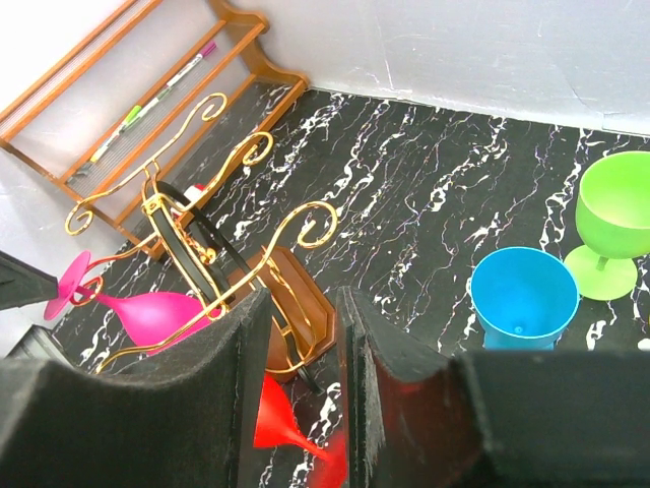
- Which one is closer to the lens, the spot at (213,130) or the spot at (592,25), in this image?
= spot at (592,25)
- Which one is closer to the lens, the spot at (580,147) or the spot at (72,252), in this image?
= spot at (580,147)
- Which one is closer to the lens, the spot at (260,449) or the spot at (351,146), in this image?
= spot at (260,449)
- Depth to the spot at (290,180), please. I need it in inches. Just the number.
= 29.2
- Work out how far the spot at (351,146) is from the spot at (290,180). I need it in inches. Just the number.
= 5.0
